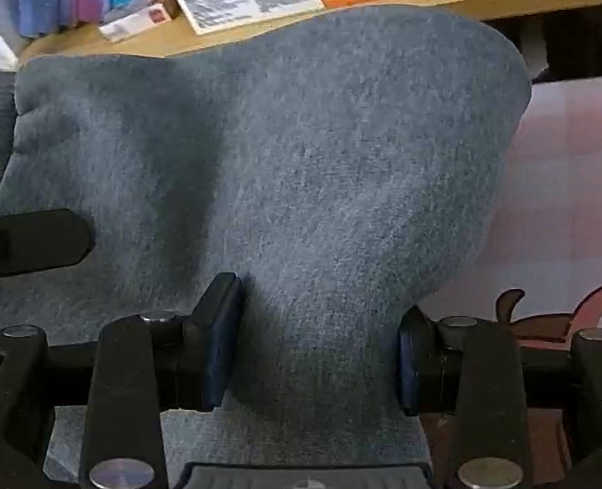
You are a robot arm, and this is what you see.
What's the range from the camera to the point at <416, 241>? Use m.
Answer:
Maybe 0.118 meters.
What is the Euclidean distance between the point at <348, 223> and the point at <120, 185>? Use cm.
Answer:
About 6.5 centimeters.
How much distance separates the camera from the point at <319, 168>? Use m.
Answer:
0.135 meters.
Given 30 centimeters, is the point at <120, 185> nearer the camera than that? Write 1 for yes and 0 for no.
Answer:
1
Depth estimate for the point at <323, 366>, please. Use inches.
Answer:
Estimated at 4.7 inches.
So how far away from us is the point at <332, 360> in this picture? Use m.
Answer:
I'd say 0.120 meters.
